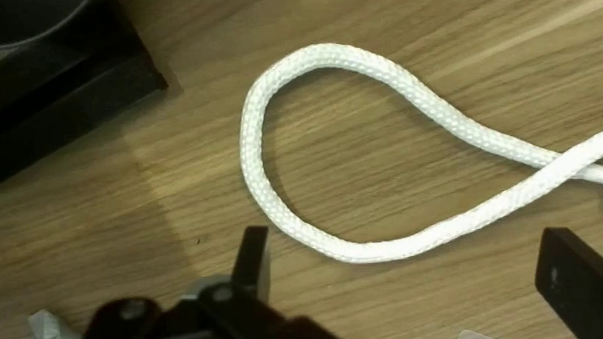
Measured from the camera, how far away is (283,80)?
1.013 ft

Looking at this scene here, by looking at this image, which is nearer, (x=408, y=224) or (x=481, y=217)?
(x=481, y=217)

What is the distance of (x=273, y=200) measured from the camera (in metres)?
0.334

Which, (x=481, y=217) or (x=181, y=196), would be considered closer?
(x=481, y=217)

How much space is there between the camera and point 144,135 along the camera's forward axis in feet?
1.126

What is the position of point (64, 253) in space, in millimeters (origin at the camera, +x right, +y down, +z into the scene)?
(-176, 63, 378)

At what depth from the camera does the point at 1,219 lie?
0.375m

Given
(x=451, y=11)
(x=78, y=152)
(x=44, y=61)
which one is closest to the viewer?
(x=451, y=11)

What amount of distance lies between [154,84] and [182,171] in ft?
0.205

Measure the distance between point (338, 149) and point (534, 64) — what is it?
0.130 metres

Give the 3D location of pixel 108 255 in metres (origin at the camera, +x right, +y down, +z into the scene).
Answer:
(-0.143, 0.064, 0.375)

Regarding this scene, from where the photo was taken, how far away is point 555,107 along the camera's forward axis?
0.309 meters

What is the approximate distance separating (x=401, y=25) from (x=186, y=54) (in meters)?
0.136

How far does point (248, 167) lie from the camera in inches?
12.84

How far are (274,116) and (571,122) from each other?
186 millimetres

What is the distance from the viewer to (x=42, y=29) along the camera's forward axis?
0.264 m

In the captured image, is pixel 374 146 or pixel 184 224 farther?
pixel 184 224

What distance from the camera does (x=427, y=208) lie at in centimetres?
33.5

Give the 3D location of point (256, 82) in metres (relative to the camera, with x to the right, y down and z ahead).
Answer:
(-0.028, -0.054, 0.311)

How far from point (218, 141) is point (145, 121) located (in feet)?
0.168

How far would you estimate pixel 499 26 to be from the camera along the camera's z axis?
299 millimetres

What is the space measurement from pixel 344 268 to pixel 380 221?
0.145ft

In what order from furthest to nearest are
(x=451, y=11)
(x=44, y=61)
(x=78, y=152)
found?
1. (x=78, y=152)
2. (x=44, y=61)
3. (x=451, y=11)
